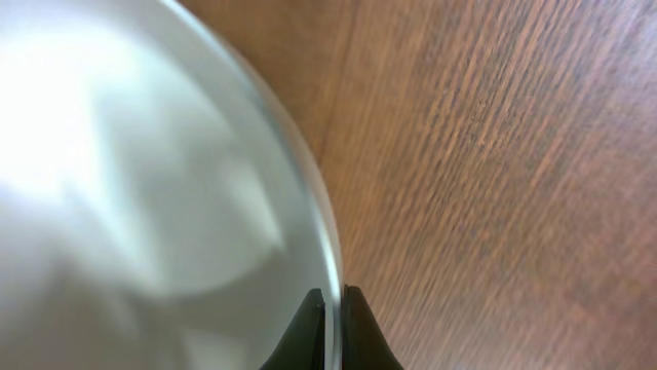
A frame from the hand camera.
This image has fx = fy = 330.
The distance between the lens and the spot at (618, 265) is 4.4 inches.
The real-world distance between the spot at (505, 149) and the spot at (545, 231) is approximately 1.3 inches.
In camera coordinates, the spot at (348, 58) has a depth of 4.6 inches.
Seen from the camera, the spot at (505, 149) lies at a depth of 4.4 inches.
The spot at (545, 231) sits 4.5 inches from the camera.
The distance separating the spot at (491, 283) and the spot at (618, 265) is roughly 1.6 inches.
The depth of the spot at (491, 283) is 4.9 inches.
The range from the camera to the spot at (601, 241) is 4.3 inches.
